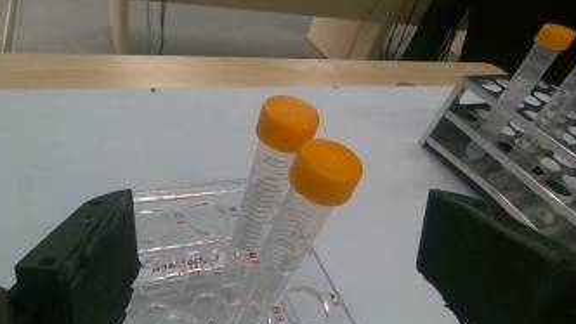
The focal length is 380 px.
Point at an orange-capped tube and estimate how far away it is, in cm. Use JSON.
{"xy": [327, 168], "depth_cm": 11.1}
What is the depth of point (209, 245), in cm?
14.9
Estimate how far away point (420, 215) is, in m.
0.296
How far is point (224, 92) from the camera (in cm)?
36.4
